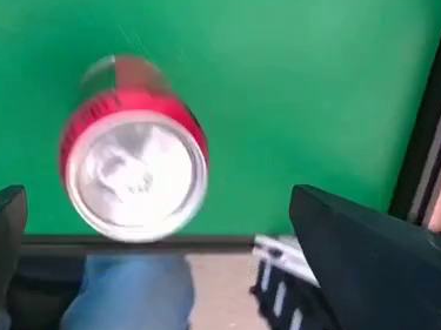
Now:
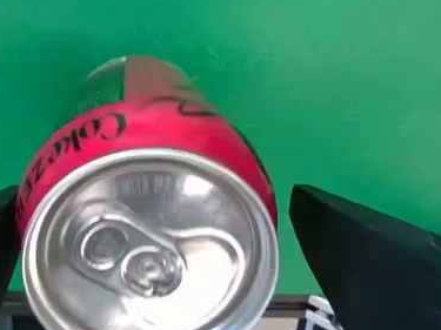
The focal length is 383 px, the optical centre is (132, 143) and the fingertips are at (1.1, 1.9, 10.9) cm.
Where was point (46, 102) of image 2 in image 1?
[51, 83]
